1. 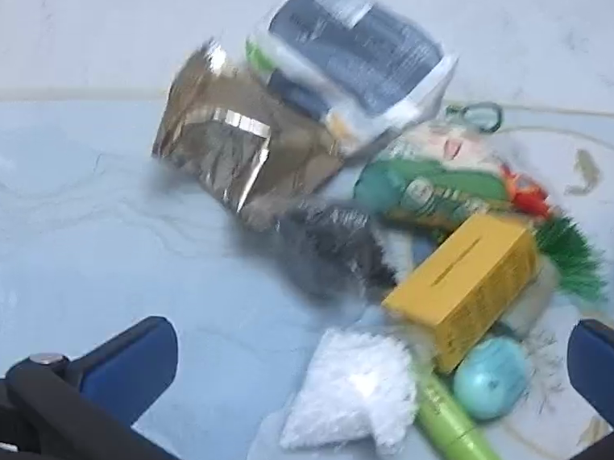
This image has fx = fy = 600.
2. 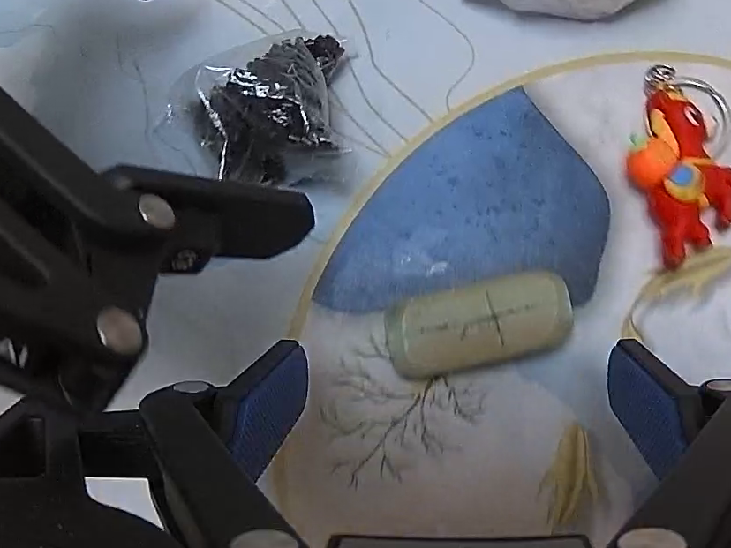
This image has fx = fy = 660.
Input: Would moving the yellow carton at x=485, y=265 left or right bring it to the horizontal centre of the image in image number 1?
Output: left
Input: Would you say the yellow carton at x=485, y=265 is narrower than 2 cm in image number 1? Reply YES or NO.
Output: NO
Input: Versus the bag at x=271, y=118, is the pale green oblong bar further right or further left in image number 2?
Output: right
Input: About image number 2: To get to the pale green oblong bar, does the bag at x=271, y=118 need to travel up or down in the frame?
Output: down
